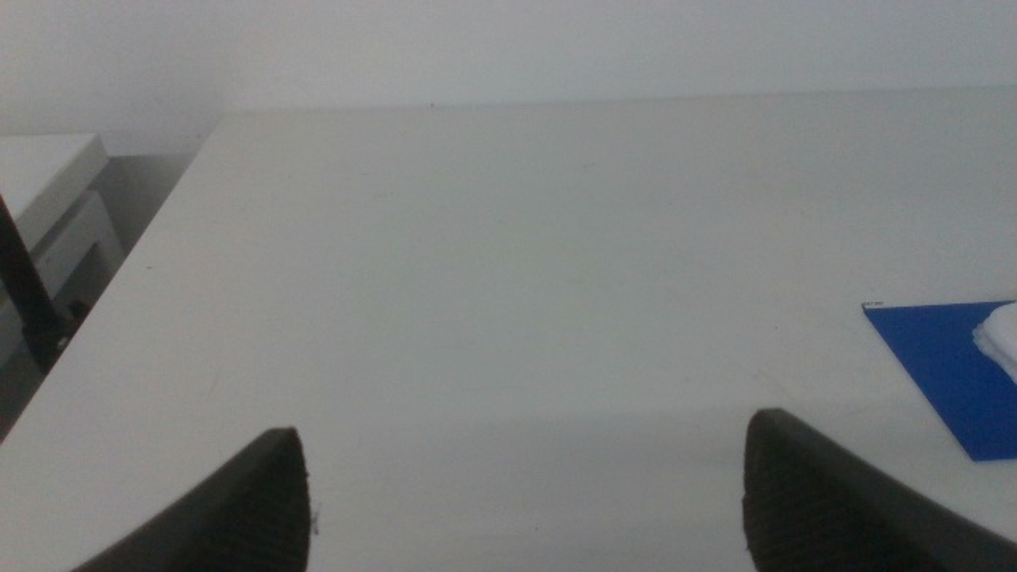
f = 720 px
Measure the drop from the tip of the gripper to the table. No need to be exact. 13cm
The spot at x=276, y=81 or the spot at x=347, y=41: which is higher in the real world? The spot at x=347, y=41
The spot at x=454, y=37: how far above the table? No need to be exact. 6cm
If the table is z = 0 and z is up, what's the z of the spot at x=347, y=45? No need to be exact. 6cm
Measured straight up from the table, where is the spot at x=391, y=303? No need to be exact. 0cm
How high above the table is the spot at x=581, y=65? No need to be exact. 3cm
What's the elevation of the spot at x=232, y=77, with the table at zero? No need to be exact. 3cm
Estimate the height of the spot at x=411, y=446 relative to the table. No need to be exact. 0cm
